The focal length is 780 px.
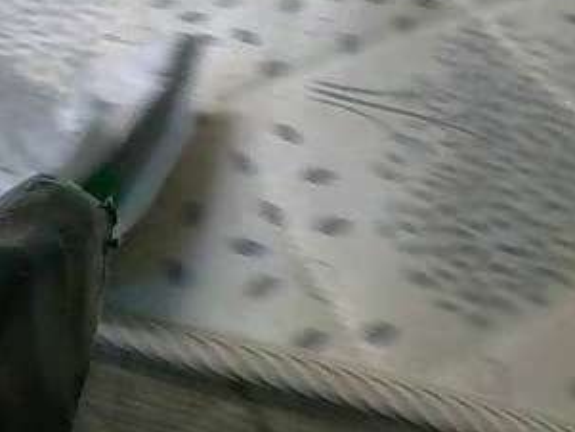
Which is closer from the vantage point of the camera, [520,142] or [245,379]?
[245,379]

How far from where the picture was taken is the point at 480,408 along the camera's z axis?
186 millimetres

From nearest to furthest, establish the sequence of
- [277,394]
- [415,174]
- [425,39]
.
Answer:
[277,394]
[415,174]
[425,39]

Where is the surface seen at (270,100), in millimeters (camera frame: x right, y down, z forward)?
(-5, -35, 234)

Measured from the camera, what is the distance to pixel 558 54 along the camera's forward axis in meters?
0.25

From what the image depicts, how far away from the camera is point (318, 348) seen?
19.3cm

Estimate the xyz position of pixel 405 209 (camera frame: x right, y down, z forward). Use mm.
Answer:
(33, -2, 214)

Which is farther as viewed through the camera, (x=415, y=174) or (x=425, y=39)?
(x=425, y=39)

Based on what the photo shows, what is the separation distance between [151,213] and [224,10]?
81 mm

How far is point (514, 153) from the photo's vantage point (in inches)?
8.86

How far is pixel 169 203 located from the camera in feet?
0.70

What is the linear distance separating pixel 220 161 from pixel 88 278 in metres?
0.13

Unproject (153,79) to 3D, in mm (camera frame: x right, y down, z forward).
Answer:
(-33, -34, 191)

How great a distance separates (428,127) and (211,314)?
0.09m

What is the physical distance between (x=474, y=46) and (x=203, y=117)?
9.1 centimetres

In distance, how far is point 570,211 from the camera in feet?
0.71

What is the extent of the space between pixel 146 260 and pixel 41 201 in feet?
0.37

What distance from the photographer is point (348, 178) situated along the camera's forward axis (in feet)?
0.72

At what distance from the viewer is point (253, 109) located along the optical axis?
0.758 feet

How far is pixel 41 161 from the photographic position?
18.5 centimetres

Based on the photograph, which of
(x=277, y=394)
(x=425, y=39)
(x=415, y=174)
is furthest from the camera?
(x=425, y=39)

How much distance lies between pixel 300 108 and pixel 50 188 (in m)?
0.14

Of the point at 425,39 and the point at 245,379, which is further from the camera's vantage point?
the point at 425,39
